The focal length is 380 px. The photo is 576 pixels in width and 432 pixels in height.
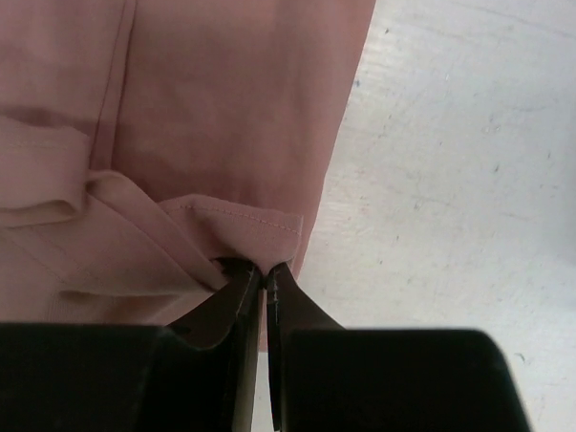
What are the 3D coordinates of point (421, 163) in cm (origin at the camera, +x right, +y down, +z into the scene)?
(7.2, -2.8, 20.2)

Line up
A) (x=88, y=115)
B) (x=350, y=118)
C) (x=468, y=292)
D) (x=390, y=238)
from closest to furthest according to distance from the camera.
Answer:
(x=88, y=115)
(x=350, y=118)
(x=390, y=238)
(x=468, y=292)

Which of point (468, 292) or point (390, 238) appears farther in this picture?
point (468, 292)

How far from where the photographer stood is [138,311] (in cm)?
14.4

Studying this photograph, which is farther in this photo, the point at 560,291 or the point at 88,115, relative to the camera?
the point at 560,291

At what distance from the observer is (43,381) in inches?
1.20

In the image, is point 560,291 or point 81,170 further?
point 560,291

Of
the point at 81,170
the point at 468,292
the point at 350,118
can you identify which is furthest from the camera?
the point at 468,292

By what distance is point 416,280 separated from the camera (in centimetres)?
23.0

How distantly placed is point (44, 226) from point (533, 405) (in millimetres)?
348

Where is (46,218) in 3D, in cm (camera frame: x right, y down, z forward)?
(-8.0, 0.1, 12.1)

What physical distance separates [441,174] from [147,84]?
156mm

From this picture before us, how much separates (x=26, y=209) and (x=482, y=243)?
230 millimetres

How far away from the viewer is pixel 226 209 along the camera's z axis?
0.14 meters

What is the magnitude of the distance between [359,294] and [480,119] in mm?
118

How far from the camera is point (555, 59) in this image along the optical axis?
7.48 inches

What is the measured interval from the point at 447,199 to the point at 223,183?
12.6 centimetres

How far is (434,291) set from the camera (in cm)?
23.5

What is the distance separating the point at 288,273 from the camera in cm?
12.2

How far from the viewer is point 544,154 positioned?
8.22 inches

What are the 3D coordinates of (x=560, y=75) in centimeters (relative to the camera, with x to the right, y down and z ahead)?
(14.0, -7.2, 19.3)

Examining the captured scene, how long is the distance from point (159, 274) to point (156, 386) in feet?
0.34

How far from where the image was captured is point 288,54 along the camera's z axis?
0.17m
